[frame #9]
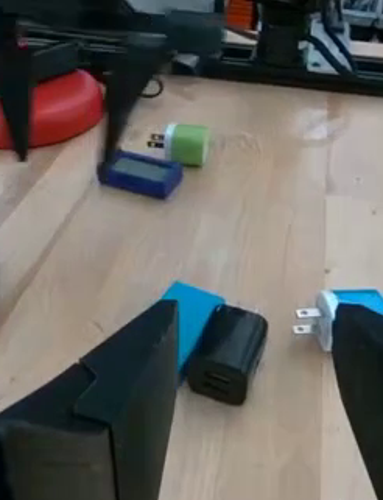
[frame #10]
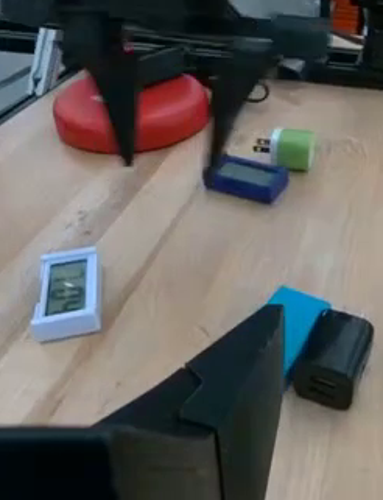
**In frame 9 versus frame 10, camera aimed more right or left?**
right

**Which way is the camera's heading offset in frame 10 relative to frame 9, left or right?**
left

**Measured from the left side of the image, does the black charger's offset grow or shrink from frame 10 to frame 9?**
shrink

